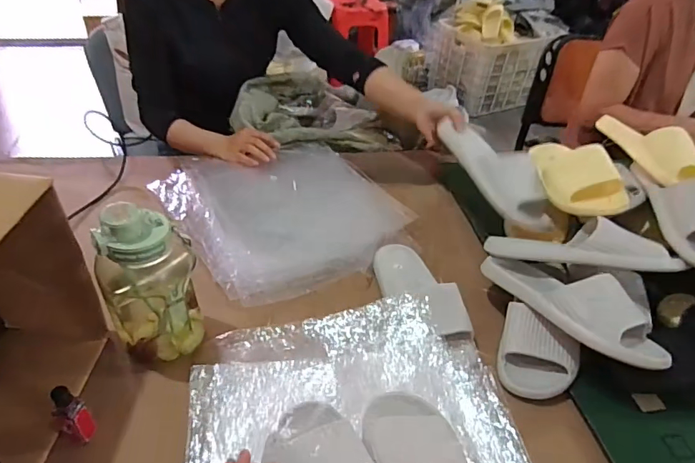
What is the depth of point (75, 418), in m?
0.492
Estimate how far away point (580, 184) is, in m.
0.775
